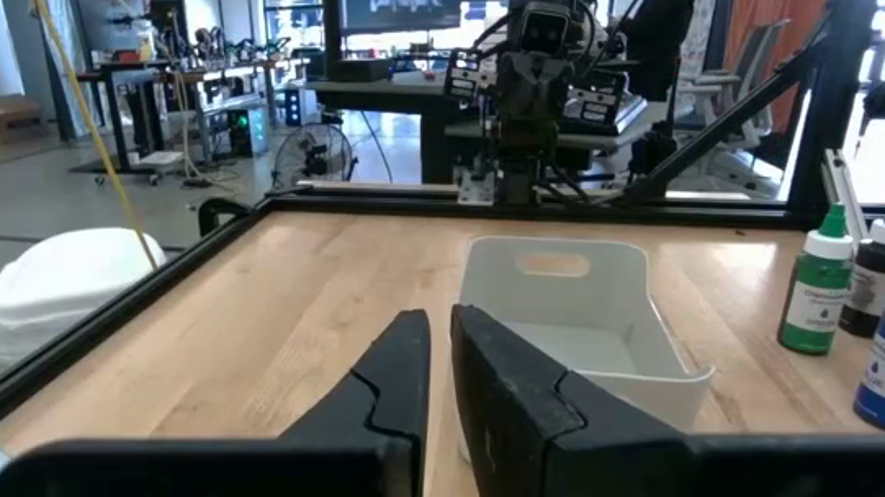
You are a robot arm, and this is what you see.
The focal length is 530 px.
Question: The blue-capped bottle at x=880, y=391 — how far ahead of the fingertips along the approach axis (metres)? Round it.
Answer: About 0.19 m.

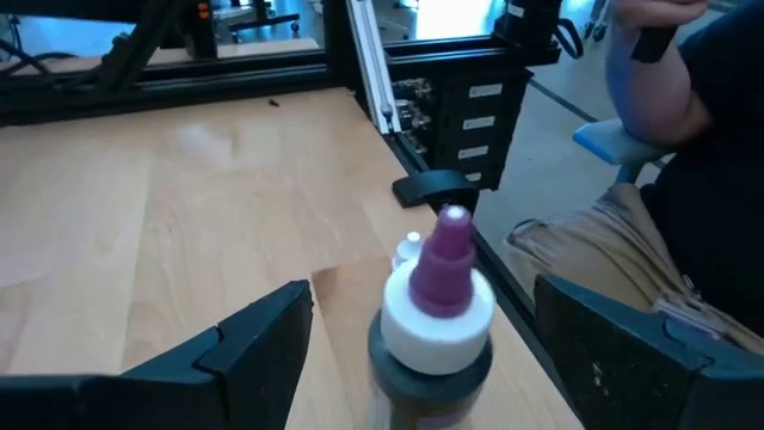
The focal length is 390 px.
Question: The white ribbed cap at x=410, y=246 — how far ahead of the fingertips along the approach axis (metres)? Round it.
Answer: About 0.06 m.

